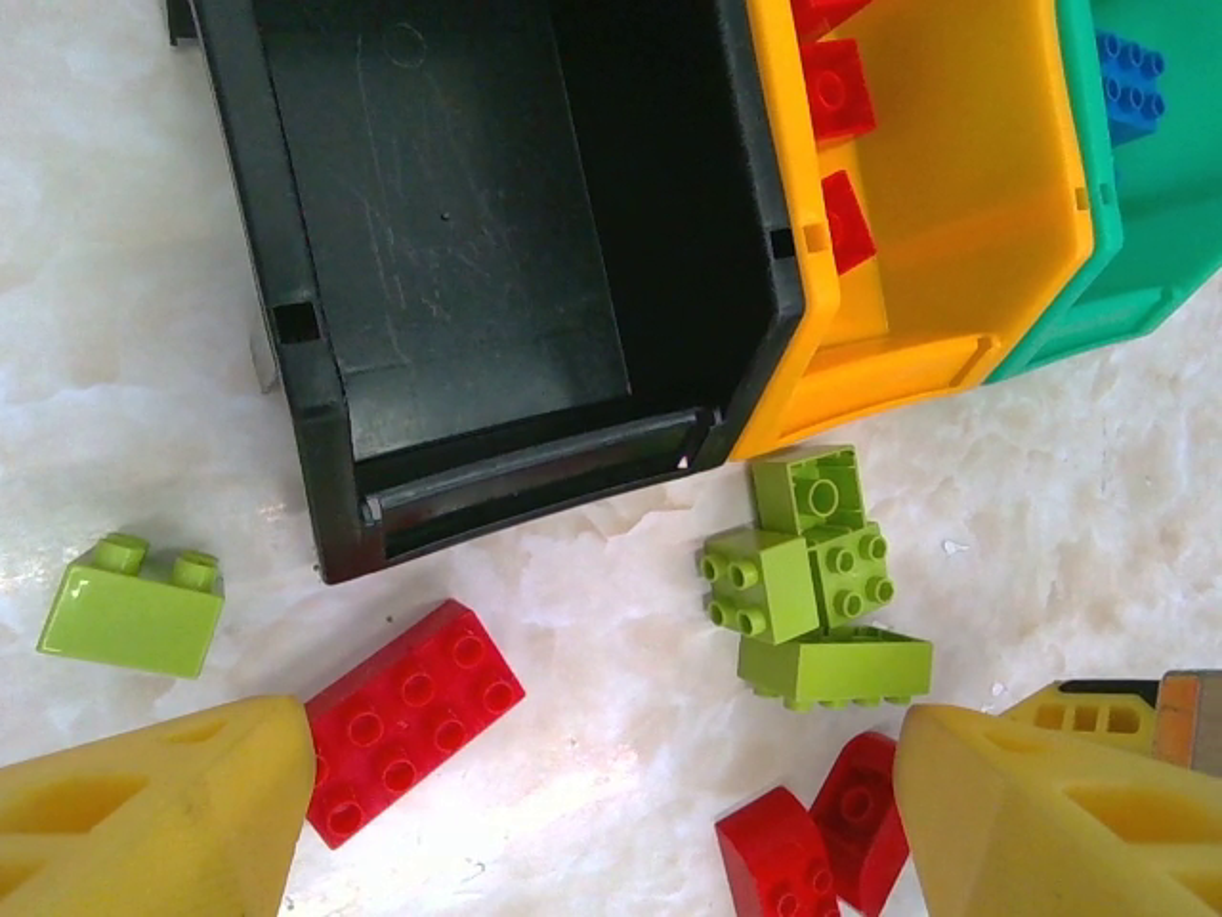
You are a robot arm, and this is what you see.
Suppose the lime brick at (757, 572) leans over sideways onto the red lego at (440, 682). Which side of the lime brick at (757, 572) should be propped, left or right, camera's view? Answer in JSON.
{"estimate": "left"}
Splitting the image with a vertical line between the lime brick at (757, 572) and the red lego at (440, 682), is the red lego at (440, 682) in the right or left part? Answer in JSON.
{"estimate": "left"}
